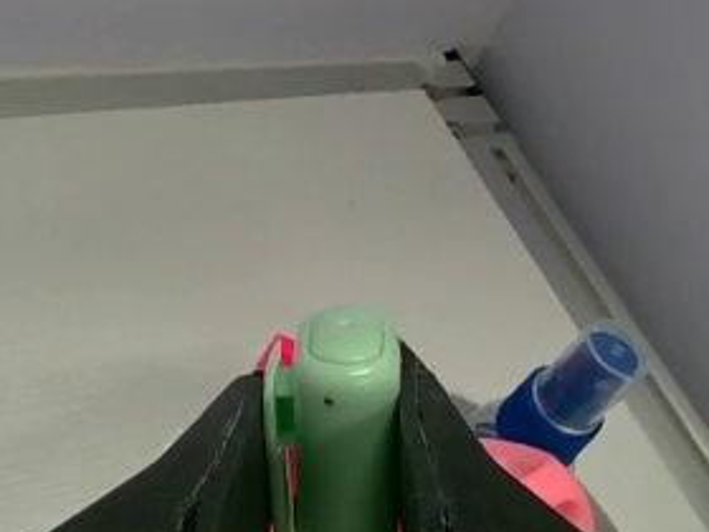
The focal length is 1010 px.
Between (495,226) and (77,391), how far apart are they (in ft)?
0.726

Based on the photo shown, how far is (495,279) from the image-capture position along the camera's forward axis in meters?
0.465

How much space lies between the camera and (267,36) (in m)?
0.513

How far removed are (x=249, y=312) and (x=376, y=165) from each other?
0.393ft

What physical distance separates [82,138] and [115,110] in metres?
0.026

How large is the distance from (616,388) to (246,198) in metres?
0.242

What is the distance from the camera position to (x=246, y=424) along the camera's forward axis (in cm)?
12.4

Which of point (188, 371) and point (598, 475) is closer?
point (188, 371)

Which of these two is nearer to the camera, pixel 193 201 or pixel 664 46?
pixel 193 201

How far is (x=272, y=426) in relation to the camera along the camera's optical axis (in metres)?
0.134

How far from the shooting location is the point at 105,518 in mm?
93

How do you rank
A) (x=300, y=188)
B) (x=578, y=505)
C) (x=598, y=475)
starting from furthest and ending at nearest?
(x=300, y=188) > (x=598, y=475) > (x=578, y=505)

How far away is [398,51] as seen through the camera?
1.860 ft

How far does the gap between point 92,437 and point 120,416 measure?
13 millimetres

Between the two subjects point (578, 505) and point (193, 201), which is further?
point (193, 201)

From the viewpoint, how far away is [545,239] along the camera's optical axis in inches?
20.24

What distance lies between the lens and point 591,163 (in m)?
0.531

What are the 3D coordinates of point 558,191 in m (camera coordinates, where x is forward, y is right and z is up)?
(0.549, 0.112, 0.041)

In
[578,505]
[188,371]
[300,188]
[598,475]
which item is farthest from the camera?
[300,188]

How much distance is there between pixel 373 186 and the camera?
18.85 inches

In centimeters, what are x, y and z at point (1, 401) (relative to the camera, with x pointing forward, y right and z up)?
(34.6, -12.2, -4.7)

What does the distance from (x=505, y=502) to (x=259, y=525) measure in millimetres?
45

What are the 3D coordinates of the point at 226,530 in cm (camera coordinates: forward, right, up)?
(10.3, -1.3, -2.7)
